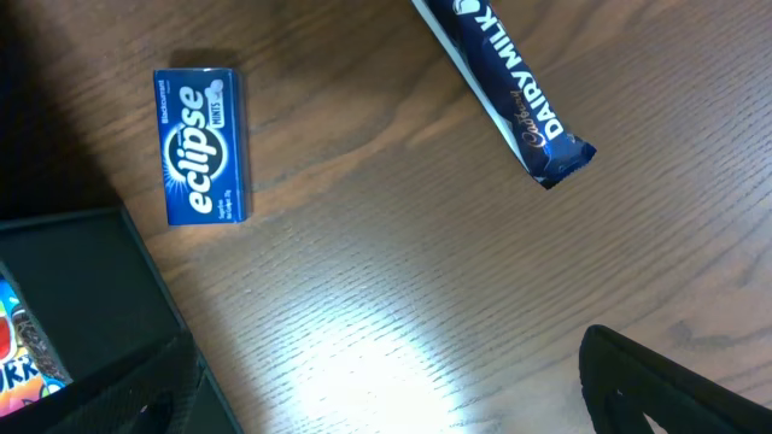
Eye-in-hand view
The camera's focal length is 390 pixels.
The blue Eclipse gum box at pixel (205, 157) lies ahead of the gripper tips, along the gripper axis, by 11.7 cm.
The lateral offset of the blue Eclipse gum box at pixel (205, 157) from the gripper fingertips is 8.9 cm to the left.
